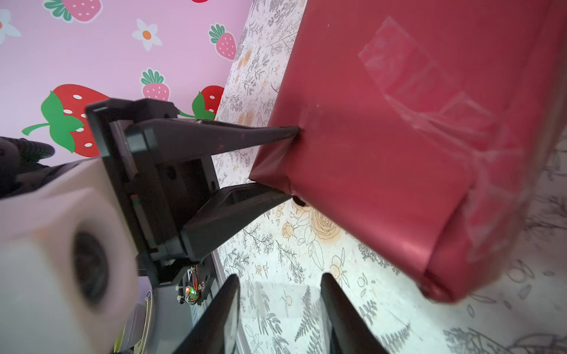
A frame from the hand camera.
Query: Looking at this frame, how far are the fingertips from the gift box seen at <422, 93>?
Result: Approximately 0.095 meters.
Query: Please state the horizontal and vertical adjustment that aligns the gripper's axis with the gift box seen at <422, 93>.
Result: 0.051 meters right / 0.079 meters up.
